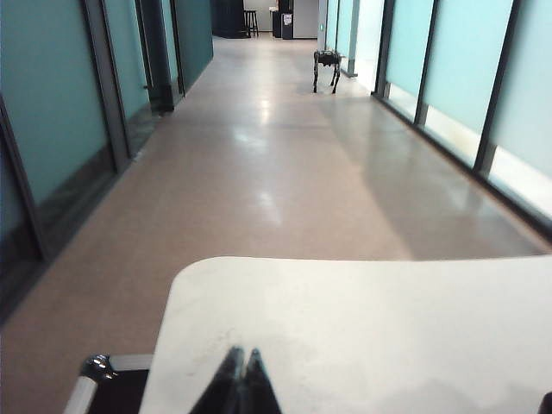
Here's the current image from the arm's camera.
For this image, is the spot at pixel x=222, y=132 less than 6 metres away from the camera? yes
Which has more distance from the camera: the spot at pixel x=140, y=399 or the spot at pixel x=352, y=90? the spot at pixel x=352, y=90
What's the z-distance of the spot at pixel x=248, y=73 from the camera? 4.86 metres
